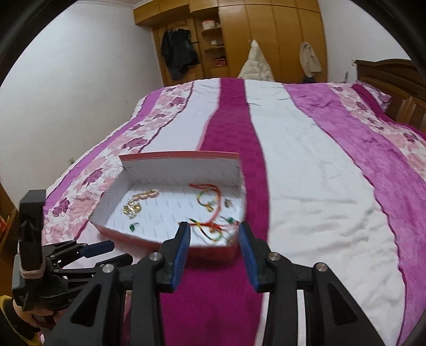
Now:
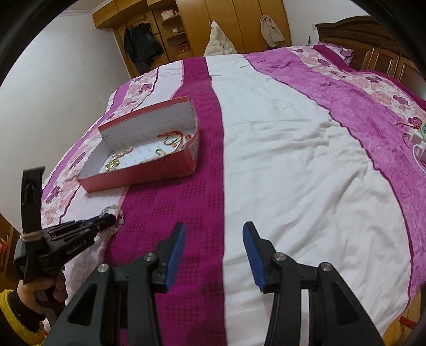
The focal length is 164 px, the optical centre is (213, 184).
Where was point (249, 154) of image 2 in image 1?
[295, 249]
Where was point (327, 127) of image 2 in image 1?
[370, 213]
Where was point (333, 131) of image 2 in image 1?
[375, 220]
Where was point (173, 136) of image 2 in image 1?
[209, 192]
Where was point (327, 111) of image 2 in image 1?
[372, 187]
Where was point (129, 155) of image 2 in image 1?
[153, 200]
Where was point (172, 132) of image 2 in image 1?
[209, 185]
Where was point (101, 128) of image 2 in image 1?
[123, 158]
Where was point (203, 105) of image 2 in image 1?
[244, 150]
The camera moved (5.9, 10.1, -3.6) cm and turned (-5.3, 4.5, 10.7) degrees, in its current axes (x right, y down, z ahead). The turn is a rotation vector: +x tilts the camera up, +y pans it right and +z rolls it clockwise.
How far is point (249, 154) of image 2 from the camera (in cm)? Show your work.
In image 1: (295, 249)
Lens distortion: too large to triangulate
Depth ≈ 25.4 cm
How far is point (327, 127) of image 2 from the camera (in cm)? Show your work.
In image 1: (370, 213)
Lens distortion: too large to triangulate
Depth ≈ 26.4 cm
